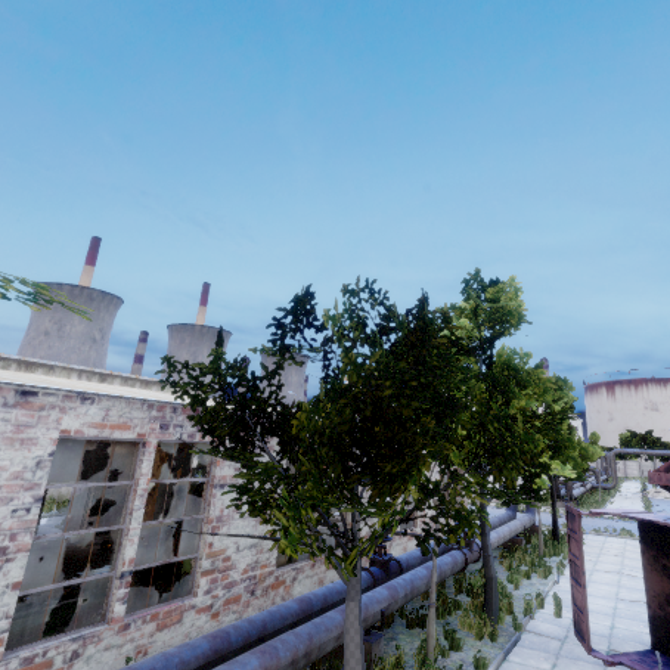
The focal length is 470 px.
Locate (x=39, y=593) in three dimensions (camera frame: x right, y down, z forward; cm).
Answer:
(-537, 469, 984)

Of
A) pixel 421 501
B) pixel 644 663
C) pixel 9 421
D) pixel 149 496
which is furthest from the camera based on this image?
pixel 149 496

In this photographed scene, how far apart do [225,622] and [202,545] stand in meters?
1.92

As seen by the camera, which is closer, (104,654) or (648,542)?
(104,654)

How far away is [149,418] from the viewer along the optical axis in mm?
10141

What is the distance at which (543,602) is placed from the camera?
14.5 meters

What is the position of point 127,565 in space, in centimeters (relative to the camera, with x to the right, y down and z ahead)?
(-378, 422, 971)

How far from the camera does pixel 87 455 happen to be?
2203cm

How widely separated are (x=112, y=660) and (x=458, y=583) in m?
11.0

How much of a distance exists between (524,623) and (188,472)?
14812 mm

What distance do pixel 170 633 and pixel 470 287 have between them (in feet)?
39.5

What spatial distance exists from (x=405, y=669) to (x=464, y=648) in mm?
1924

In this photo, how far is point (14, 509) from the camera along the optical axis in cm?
813

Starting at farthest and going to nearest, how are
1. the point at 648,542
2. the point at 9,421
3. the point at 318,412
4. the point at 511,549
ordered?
1. the point at 511,549
2. the point at 648,542
3. the point at 9,421
4. the point at 318,412

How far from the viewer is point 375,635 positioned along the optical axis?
35.8ft

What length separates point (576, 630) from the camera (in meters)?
12.2

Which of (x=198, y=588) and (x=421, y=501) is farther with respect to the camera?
(x=198, y=588)

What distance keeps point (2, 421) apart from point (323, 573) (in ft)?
33.6

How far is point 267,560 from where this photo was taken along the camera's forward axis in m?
12.9

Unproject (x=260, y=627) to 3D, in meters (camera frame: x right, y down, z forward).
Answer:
(-1.27, 5.21, 9.31)

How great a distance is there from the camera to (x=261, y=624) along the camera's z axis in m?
9.37

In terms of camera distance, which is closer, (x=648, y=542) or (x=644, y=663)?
(x=644, y=663)

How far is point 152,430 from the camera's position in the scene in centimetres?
1019
